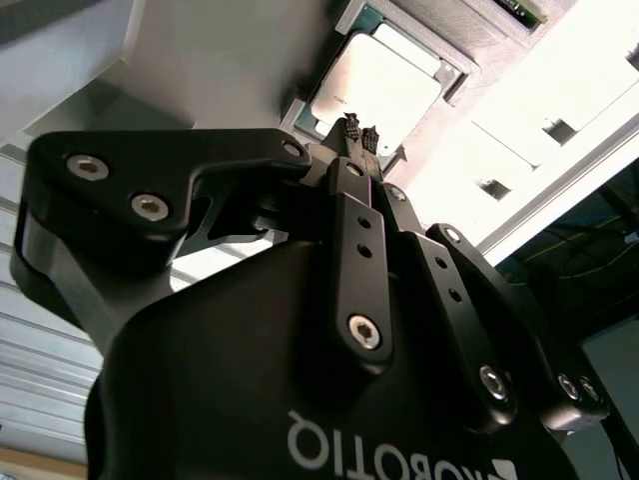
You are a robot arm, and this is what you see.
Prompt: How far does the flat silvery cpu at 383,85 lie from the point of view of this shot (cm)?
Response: 15.9 centimeters

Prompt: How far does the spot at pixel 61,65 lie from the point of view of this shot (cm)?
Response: 11.9 centimeters

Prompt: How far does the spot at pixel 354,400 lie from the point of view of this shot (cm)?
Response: 7.0 centimeters

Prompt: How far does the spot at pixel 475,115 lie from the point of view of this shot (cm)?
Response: 18.5 centimeters

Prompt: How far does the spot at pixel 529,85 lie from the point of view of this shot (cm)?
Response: 17.5 centimeters

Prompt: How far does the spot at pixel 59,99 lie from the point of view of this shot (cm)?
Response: 12.7 centimeters

